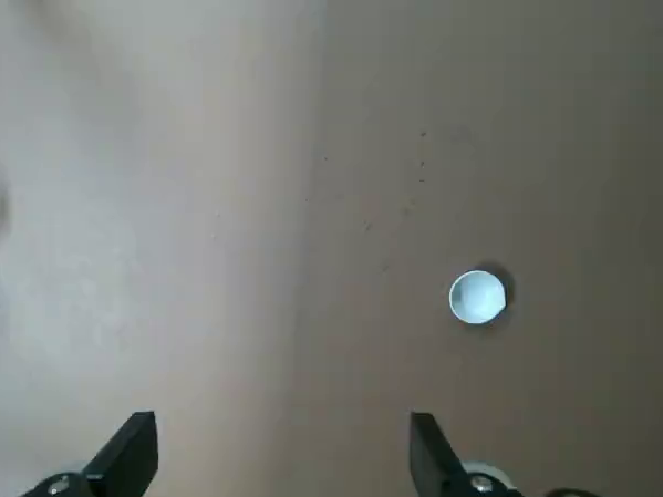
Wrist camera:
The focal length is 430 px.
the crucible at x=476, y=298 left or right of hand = right
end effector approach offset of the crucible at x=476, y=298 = 378 mm
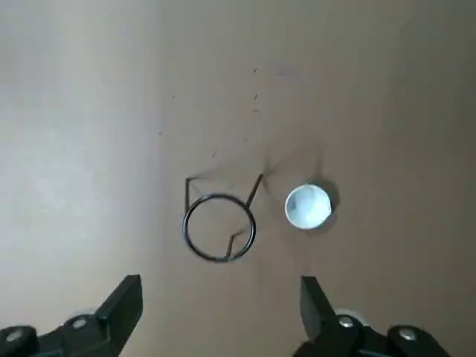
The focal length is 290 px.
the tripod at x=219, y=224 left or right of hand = left
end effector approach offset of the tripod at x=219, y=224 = 289 mm
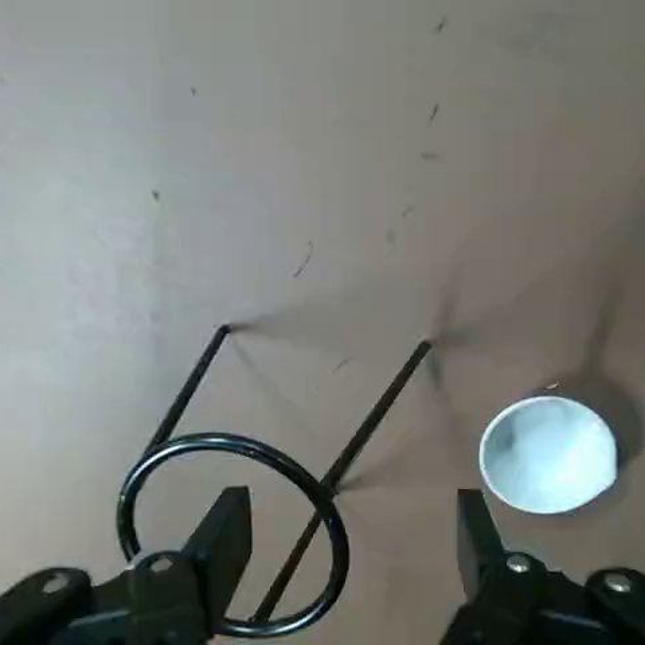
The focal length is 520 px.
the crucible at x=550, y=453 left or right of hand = right
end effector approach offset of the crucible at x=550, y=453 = 114 mm
